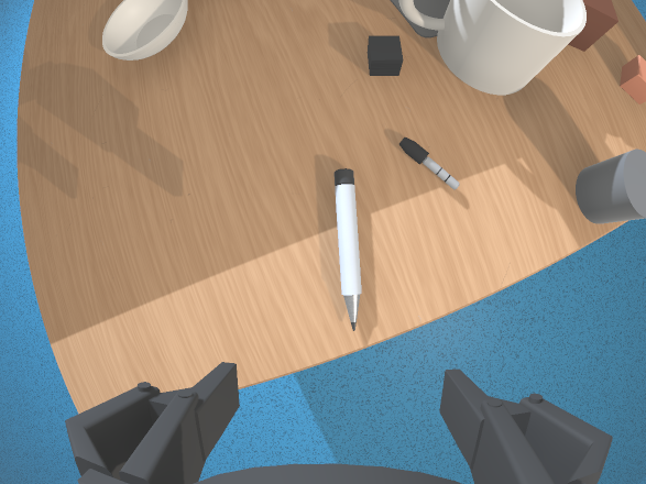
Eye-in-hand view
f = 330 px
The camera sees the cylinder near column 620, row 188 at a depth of 15.6 cm.
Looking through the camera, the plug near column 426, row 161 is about 21.2 cm away.
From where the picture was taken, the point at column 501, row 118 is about 21.7 cm away.
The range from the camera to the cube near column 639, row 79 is 17.9 cm.
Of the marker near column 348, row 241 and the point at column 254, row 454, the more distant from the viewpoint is the point at column 254, row 454.
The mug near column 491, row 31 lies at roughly 15.3 cm from the camera.
